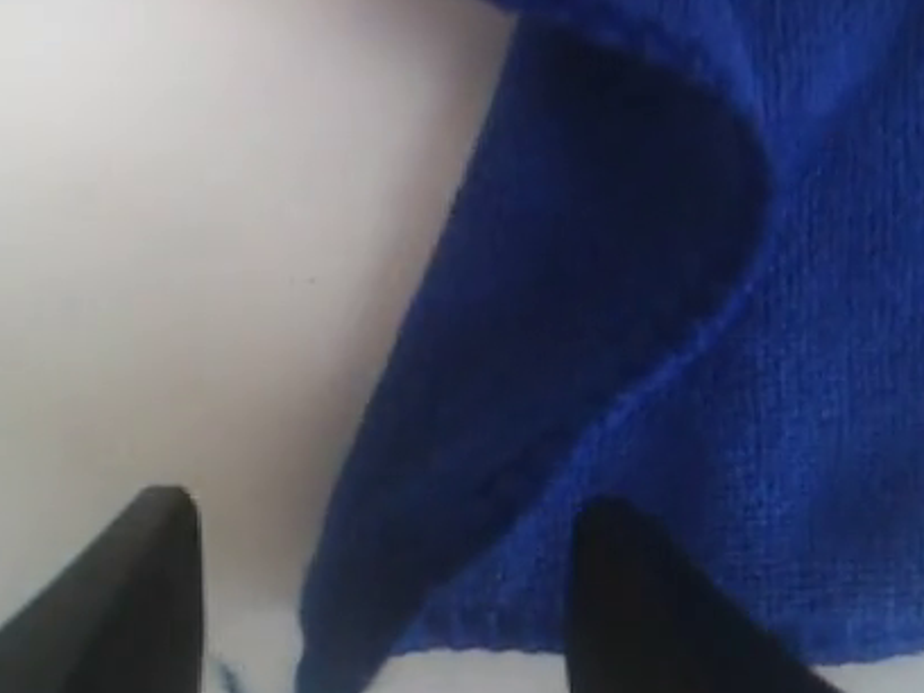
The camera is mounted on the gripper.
Query: whats the distance to the blue towel near (841, 309) from the gripper fingers
Result: 6.3 cm
